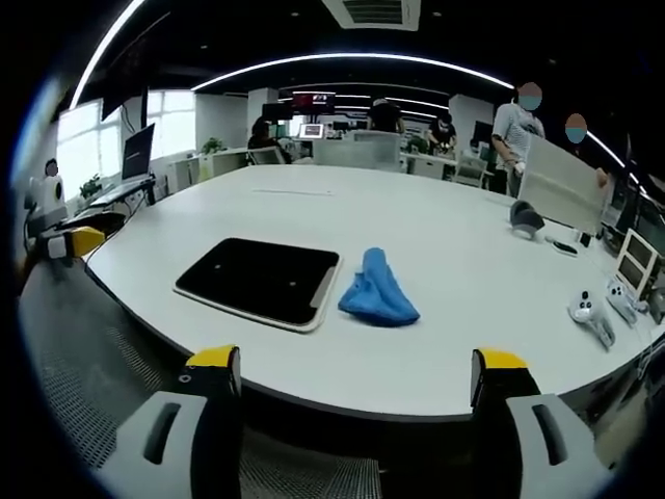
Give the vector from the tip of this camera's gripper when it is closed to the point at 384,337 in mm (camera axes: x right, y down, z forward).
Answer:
(31, 35, 91)

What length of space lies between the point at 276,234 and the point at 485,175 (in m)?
3.332

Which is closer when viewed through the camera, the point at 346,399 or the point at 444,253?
the point at 346,399

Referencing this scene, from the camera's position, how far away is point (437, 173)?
261.7 centimetres

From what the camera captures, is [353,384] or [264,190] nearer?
[353,384]

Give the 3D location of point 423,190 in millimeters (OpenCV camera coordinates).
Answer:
(319, -252, 829)

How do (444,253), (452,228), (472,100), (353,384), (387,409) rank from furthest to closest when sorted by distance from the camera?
(472,100) → (452,228) → (444,253) → (353,384) → (387,409)

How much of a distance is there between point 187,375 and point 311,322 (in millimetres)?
164

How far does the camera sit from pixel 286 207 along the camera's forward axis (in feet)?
1.831

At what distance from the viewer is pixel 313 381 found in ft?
0.557

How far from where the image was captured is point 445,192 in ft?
2.788

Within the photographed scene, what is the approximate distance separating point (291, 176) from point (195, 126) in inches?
211.14

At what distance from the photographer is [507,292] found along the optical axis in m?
0.280

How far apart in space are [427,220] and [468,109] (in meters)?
6.086

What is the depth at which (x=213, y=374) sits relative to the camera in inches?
2.81

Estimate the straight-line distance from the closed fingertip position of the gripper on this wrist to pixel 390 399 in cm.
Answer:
8.1

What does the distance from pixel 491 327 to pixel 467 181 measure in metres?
3.052

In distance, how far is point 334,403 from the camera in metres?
0.151

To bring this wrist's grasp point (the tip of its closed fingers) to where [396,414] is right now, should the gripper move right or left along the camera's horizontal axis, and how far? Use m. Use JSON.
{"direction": "right", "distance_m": 0.031}

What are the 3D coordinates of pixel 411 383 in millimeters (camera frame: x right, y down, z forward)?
(61, 120, 169)

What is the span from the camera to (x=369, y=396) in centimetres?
15.8

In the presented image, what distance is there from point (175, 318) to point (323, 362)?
0.197 metres

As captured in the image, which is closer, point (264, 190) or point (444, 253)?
point (444, 253)

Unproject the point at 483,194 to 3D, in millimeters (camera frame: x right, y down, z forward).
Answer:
(717, -299, 945)

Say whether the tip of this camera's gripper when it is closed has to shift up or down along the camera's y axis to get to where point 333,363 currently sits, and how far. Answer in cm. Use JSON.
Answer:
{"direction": "down", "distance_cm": 4.9}

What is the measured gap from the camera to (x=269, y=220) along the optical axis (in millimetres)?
474

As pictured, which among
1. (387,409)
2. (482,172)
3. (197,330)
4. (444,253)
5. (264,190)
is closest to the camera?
(387,409)
